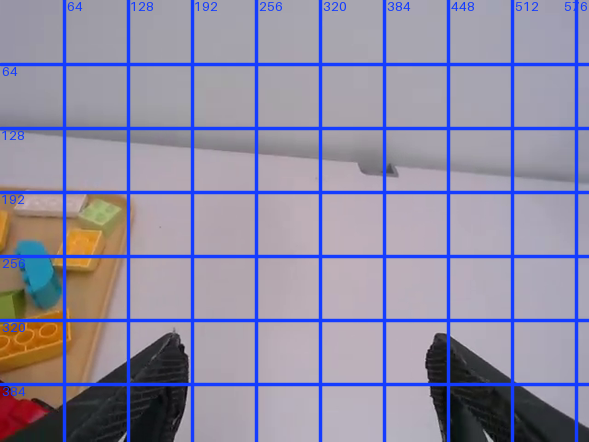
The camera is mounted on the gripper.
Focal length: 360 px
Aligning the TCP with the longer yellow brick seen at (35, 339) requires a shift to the left.
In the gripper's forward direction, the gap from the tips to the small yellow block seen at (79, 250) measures 23.7 centimeters.
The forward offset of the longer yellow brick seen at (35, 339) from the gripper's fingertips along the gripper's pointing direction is 14.9 centimeters.
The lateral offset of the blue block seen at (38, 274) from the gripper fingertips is 23.5 centimeters to the left.
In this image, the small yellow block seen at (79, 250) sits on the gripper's left.
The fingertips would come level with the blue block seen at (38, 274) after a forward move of 19.5 centimeters.
